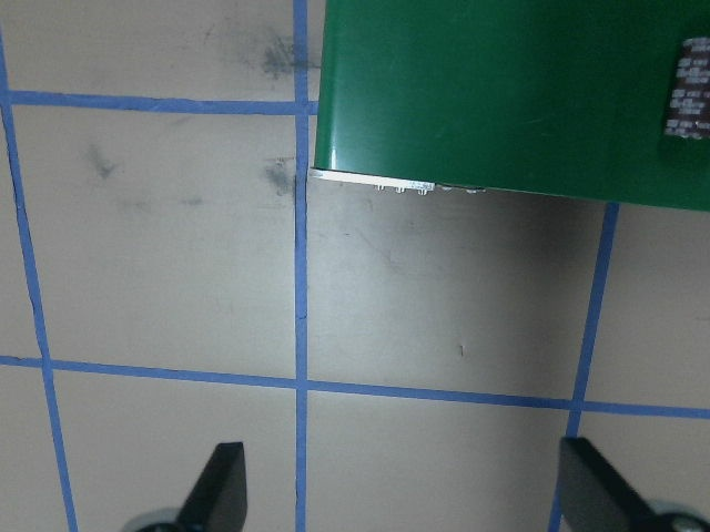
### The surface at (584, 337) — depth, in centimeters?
42.6 cm

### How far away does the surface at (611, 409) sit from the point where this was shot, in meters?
0.442 m

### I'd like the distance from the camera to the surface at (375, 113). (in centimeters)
31.5 cm

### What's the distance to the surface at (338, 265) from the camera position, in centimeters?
42.7 cm

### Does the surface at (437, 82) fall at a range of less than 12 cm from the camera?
no

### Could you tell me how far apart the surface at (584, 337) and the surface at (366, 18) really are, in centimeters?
30.2 cm

